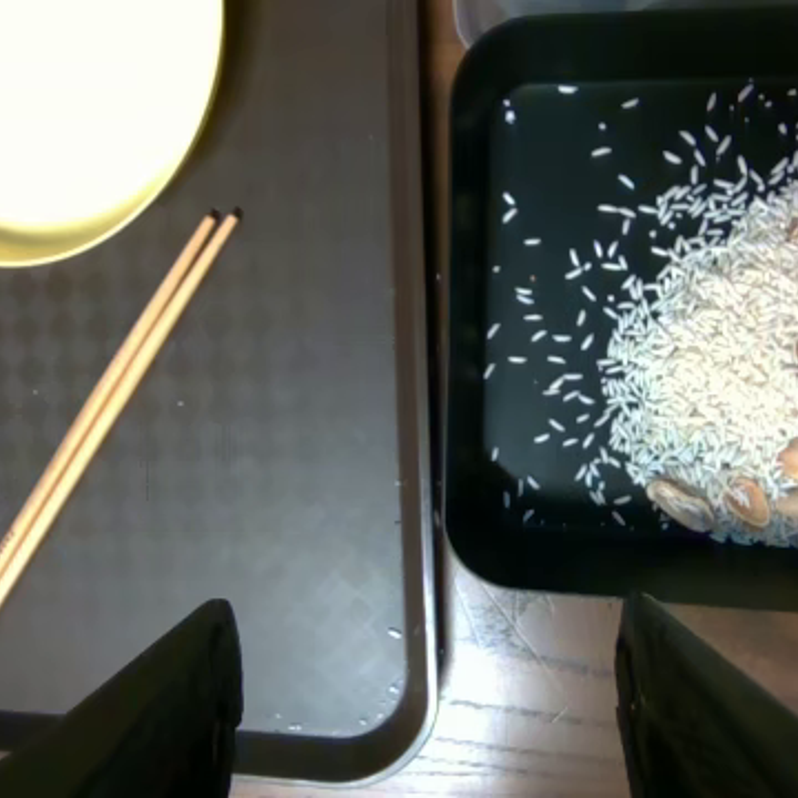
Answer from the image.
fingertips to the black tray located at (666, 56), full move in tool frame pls Right 8.3 cm, up 7.5 cm and forward 19.3 cm
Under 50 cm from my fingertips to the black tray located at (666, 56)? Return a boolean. True
